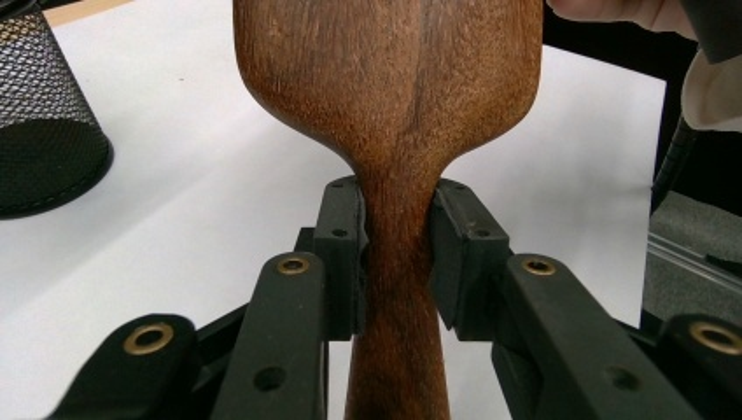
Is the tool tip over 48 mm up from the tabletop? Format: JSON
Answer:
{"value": true}
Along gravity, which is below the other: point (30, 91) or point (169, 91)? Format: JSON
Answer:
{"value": "point (169, 91)"}
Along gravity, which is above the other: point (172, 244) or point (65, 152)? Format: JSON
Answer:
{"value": "point (65, 152)"}
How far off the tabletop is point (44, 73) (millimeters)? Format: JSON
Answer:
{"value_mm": 65}
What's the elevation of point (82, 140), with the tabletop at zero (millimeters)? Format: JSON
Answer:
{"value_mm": 25}
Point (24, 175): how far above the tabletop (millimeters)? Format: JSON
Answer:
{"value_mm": 23}
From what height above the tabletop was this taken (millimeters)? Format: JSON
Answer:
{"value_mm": 174}
